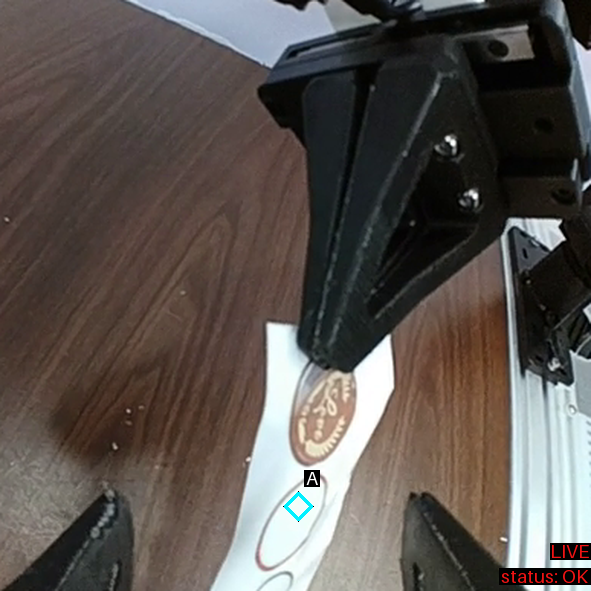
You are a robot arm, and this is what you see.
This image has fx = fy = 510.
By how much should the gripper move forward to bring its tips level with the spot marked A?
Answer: 2.5cm.
